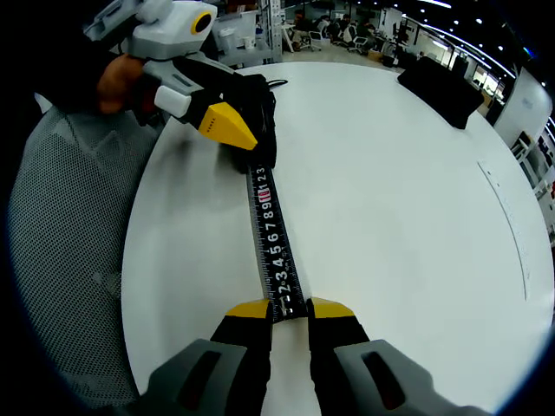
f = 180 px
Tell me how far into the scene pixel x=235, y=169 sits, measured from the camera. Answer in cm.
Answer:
19.0 cm.
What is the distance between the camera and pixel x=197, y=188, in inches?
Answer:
7.1 in.
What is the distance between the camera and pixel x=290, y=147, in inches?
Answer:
8.0 in.
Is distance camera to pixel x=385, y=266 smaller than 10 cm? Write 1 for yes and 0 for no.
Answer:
0
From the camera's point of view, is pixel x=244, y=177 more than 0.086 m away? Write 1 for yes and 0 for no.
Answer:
1
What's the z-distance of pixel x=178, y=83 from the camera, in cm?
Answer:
10.2 cm.
